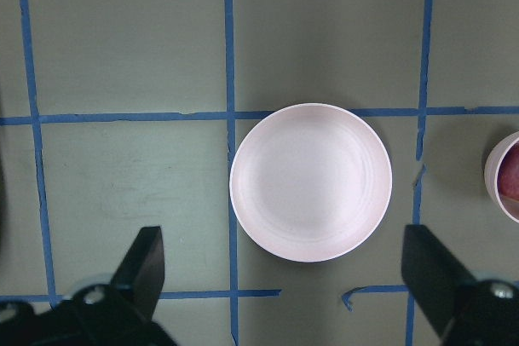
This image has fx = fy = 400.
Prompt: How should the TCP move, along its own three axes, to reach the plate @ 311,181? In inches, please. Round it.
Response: 2 to the right, 3 down and 13 forward

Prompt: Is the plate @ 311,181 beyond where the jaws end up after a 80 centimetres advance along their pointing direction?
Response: No

